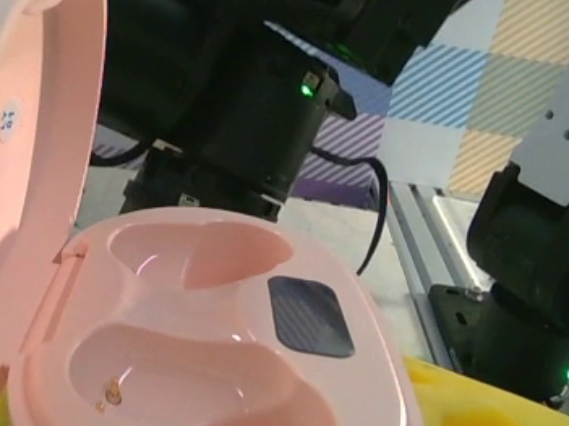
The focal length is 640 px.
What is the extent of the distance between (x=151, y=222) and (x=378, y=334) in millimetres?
35

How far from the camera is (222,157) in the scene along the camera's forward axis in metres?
0.219

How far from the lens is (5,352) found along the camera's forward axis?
67 millimetres

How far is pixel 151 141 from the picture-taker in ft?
0.687

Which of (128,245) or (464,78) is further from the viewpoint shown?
(464,78)

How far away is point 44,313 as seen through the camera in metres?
0.070

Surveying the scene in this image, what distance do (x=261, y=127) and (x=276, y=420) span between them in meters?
0.164

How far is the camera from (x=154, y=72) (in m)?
0.188

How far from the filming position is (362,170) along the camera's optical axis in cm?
74.0

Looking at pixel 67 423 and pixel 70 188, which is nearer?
pixel 67 423

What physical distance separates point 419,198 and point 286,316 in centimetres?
66.5

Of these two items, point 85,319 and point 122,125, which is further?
point 122,125

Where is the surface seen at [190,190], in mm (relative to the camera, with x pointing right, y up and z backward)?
(-33, 8, -222)

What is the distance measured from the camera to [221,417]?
2.55 inches

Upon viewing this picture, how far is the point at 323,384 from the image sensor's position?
6.5cm

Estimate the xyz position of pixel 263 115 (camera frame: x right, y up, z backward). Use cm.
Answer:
(-0.8, 3.4, -22.1)

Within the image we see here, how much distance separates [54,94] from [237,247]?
0.114ft
